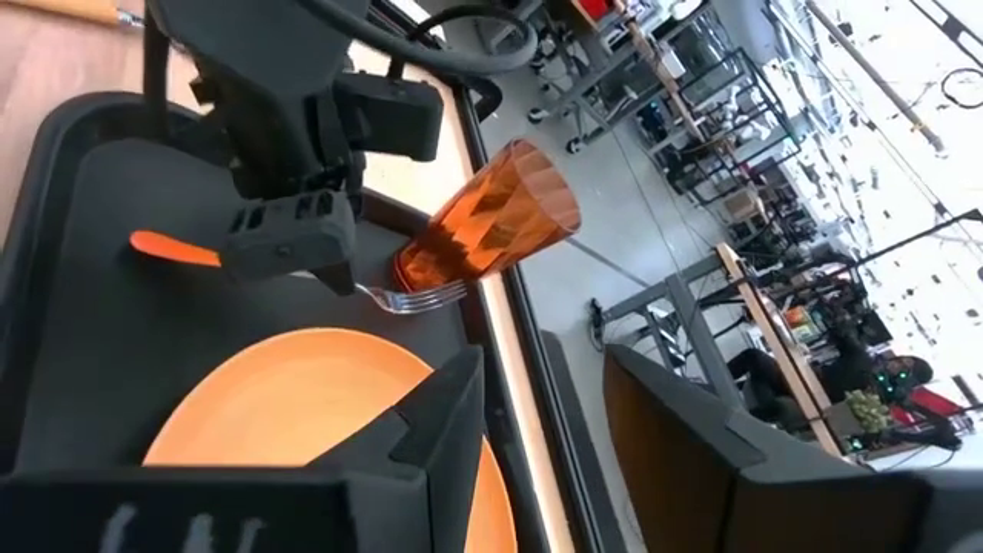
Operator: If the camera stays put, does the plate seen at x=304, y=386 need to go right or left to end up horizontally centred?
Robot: right
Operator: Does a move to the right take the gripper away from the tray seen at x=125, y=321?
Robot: yes
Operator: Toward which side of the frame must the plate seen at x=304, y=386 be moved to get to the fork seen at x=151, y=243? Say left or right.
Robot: left
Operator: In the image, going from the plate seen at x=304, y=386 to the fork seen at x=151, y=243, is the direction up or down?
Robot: up
